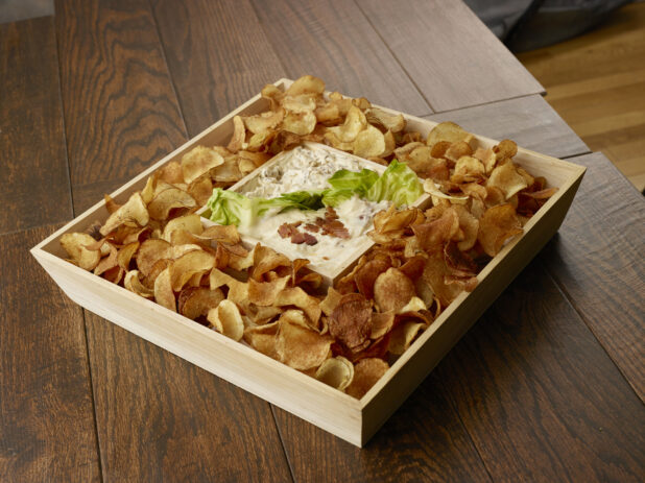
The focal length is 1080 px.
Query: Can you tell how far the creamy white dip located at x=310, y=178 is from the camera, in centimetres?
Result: 96.4 centimetres
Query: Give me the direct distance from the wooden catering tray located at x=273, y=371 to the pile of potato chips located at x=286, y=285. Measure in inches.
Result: 3.1 inches
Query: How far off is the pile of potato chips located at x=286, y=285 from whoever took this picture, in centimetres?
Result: 84.5 centimetres
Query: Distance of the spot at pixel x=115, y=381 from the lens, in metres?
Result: 0.870 metres
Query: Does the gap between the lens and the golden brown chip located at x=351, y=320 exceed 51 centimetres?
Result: Yes
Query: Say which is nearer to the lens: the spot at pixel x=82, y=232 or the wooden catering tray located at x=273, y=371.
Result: The wooden catering tray located at x=273, y=371
